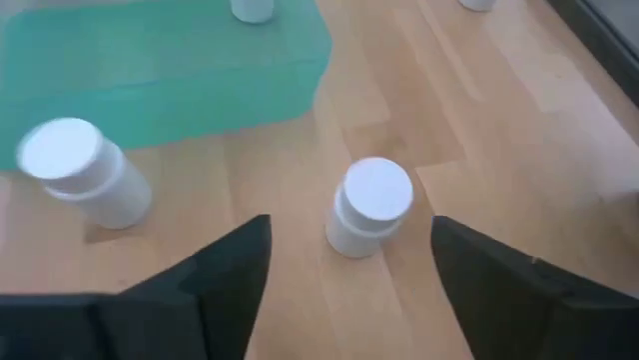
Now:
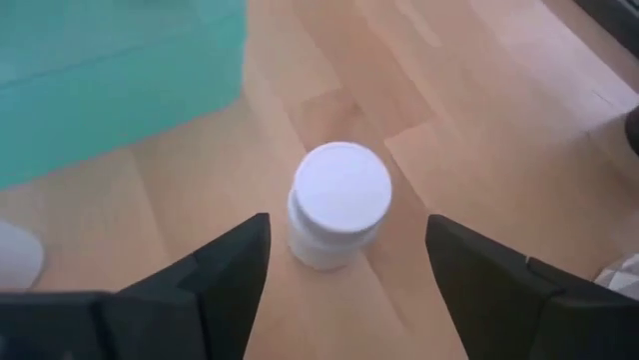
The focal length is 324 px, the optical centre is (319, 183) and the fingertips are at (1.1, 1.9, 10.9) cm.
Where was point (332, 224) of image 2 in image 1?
[365, 212]
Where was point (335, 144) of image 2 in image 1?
[378, 159]
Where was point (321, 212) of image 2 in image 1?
[360, 201]
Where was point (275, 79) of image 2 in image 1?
[338, 104]
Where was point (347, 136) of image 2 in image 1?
[388, 158]
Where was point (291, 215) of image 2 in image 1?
[335, 204]
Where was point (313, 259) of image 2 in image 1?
[342, 245]
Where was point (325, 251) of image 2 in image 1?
[355, 235]
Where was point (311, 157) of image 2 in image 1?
[359, 164]
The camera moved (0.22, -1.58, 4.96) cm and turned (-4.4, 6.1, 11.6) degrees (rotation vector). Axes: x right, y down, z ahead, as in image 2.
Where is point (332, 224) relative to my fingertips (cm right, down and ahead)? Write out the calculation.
In image 1: (365, 212)
Lens distortion: small
Without the rotation = (365, 212) rotated by (4.4, -6.1, -11.6) degrees = (333, 181)
Shift in y = 181 - 224 = -43 px
Pixels from centre = 181 - 183 = -2 px
Depth = (focal length · move down - pixels from centre · move ahead) / shift = (324 · (-1.58) - (-2) · 4.96) / (-43) = (-511.92 - (-9.92)) / (-43) = -502 / (-43) = 11.7 cm
Right of the camera = (x - centre x) · depth / focal length = (332 - 319) · 11.7 / 324 = 0.5 cm
Down from the camera = (y - centre y) · depth / focal length = (224 - 183) · 11.7 / 324 = 1.5 cm
From the fingertips = (right, down, depth) - fingertips = (0.5, 1.5, 11.7) - (1.1, 1.9, 10.9) = (-0.6, -0.4, 0.8) cm
Between the fingers? maybe
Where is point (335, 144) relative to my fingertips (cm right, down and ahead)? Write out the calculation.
In image 1: (378, 159)
Lens distortion: small
Without the rotation = (378, 159) rotated by (4.4, -6.1, -11.6) degrees = (335, 126)
Shift in y = 126 - 144 = -18 px
Pixels from centre = 126 - 183 = -57 px
Depth = (focal length · move down - pixels from centre · move ahead) / shift = (324 · (-1.58) - (-57) · 4.96) / (-18) = (-511.92 - (-282.72)) / (-18) = -229.2 / (-18) = 12.7 cm
Right of the camera = (x - centre x) · depth / focal length = (335 - 319) · 12.7 / 324 = 0.6 cm
Down from the camera = (y - centre y) · depth / focal length = (144 - 183) · 12.7 / 324 = -1.5 cm
From the fingertips = (right, down, depth) - fingertips = (0.6, -1.5, 12.7) - (1.1, 1.9, 10.9) = (-0.5, -3.4, 1.8) cm
Between the fingers? no
